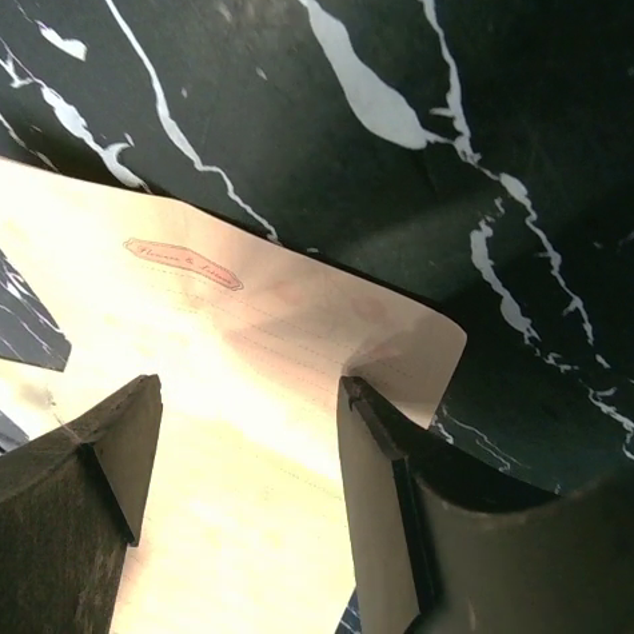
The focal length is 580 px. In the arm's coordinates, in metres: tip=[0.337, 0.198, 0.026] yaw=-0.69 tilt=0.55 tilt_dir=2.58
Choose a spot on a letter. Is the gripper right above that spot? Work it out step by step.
Letter: pixel (203, 300)
Where the gripper would land: (270, 352)
Gap right in the picture ≈ -0.021 m
Gap up in the picture ≈ 0.010 m
Picture right, in the arm's axes = (cos(yaw), sin(yaw)) = (cos(-0.69), sin(-0.69)) = (0.771, -0.637)
Picture up, in the arm's axes = (-sin(yaw), cos(yaw)) = (0.637, 0.771)
Move = gap right · picture right + gap up · picture up = -0.021 · (0.771, -0.637) + 0.010 · (0.637, 0.771) = (-0.010, 0.021) m
Goal = tip + move = (0.337, 0.198) + (-0.010, 0.021) = (0.327, 0.219) m
Length of the move = √((-0.010)² + 0.021²) = 0.023 m
Lined up (within 0.02 m)? 0.023 ≥ 0.02, so no
